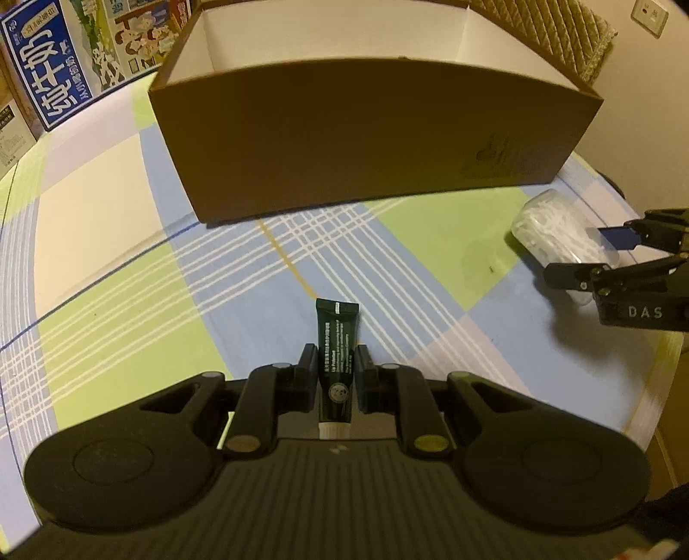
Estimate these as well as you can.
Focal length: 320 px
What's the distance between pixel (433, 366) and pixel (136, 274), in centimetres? 22.1 centimetres
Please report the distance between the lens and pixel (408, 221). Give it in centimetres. 24.2 centimetres
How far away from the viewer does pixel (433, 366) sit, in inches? 7.3 inches
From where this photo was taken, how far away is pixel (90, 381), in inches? 6.5 inches
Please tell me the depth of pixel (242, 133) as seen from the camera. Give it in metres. 0.166 metres
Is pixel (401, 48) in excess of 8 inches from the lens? yes
